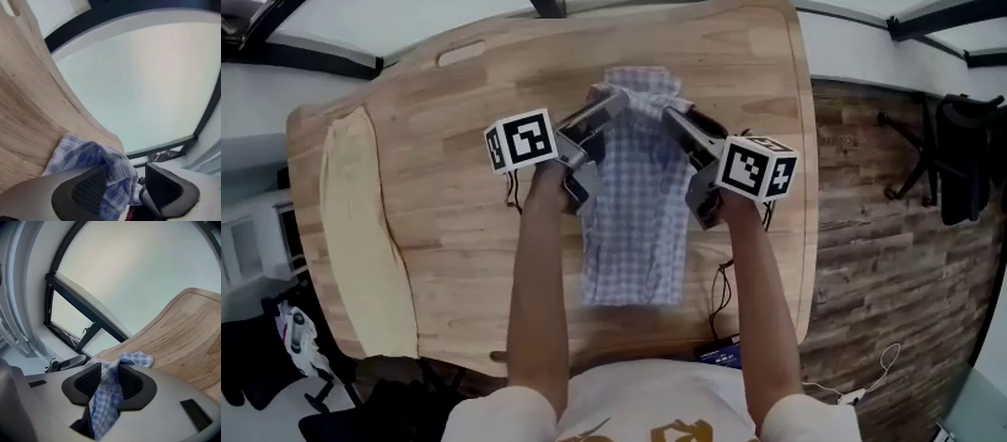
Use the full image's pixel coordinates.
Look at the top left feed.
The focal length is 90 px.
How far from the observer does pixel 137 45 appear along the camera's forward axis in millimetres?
460

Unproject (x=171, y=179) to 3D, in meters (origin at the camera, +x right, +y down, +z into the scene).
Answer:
(0.040, 0.048, 0.044)

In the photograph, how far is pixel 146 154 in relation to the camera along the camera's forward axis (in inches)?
55.02

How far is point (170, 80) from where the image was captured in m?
0.590

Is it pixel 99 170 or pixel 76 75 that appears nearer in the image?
pixel 99 170

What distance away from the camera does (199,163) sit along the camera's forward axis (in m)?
1.309

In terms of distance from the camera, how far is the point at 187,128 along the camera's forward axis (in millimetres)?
1035

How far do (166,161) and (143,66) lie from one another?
234.0cm

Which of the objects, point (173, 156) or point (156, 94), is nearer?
point (156, 94)

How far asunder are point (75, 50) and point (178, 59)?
647 mm

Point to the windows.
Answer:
(145, 73)

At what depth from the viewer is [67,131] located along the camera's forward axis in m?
0.176

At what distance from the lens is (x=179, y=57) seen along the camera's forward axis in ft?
1.528

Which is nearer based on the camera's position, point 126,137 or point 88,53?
point 88,53

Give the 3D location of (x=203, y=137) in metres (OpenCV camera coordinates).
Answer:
(1.412, 0.404, 0.929)

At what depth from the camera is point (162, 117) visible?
873 mm

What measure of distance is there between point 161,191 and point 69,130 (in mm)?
180

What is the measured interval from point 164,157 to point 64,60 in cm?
257.0
